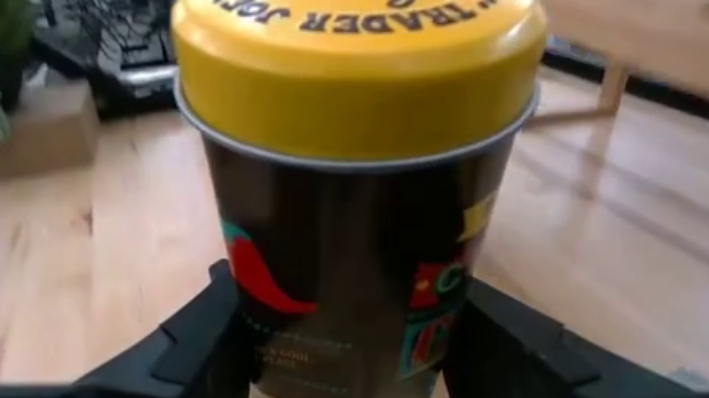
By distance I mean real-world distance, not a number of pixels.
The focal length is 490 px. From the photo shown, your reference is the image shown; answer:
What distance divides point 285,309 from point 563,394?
3.9cm

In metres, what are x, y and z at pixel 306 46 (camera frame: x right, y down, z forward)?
(-0.005, -0.016, 0.051)

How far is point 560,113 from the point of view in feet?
1.617

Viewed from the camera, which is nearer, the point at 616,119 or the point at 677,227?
the point at 677,227

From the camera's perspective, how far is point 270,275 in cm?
7.1

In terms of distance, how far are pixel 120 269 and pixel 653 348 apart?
11.62 inches

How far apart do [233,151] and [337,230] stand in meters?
0.016

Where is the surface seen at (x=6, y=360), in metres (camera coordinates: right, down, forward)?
(-0.179, 0.084, 0.231)

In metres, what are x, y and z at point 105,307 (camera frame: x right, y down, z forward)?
(-0.143, 0.063, 0.266)

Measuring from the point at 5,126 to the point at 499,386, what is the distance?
439 millimetres

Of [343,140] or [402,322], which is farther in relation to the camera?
[402,322]

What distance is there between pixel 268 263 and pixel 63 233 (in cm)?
32.6

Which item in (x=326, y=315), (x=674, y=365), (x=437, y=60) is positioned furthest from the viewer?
(x=674, y=365)

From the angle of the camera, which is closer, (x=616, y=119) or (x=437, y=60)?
(x=437, y=60)

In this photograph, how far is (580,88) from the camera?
0.567m

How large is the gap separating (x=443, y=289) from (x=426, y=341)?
12 millimetres

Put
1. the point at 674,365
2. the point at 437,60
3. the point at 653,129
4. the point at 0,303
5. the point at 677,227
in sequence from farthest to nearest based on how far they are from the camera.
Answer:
the point at 653,129 > the point at 677,227 > the point at 0,303 > the point at 674,365 > the point at 437,60

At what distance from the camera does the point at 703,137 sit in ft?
1.488

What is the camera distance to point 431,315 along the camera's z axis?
79 mm

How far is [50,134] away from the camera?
39.7 centimetres

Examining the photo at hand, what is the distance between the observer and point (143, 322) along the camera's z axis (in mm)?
256

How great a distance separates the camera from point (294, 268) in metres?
0.068

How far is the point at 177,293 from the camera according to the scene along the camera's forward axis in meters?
0.277
